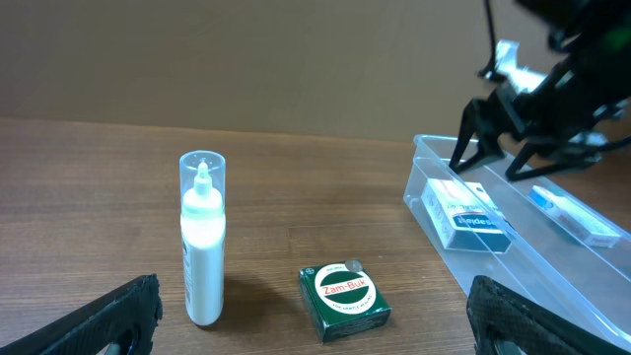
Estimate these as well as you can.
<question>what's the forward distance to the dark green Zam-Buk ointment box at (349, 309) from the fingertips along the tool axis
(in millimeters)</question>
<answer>About 122 mm.</answer>
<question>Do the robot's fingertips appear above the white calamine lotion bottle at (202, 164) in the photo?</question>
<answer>No.</answer>
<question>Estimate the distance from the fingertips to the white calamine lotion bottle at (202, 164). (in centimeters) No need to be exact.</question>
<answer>The white calamine lotion bottle at (202, 164) is 14 cm away.</answer>
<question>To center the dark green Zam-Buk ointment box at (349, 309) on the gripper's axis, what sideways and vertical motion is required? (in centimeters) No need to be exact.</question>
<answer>To center the dark green Zam-Buk ointment box at (349, 309) on the tool axis, the gripper moves 3 cm right and 14 cm down.</answer>
